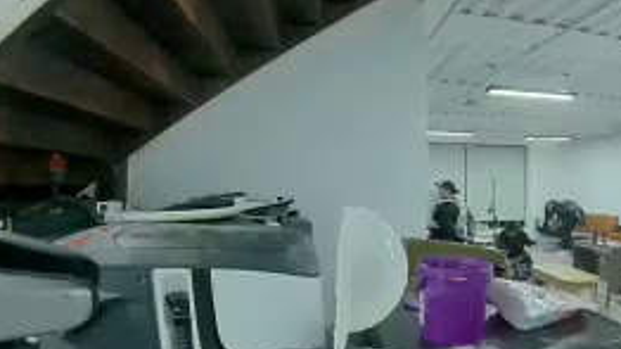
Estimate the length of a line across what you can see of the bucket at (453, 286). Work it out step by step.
Real span ≈ 13.5 cm
Edge pixels: (420, 301), (484, 301)
Span in the image = 484 - 420 = 64 px
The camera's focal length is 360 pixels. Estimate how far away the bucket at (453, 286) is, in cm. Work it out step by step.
Depth = focal length * real span / span in the image = 360 * 13.5 / 64 = 75.9 cm
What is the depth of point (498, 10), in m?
2.704
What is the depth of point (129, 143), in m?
1.933
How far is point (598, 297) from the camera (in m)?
3.727
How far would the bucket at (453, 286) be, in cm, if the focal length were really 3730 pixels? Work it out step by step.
Depth = focal length * real span / span in the image = 3730 * 13.5 / 64 = 786.8 cm
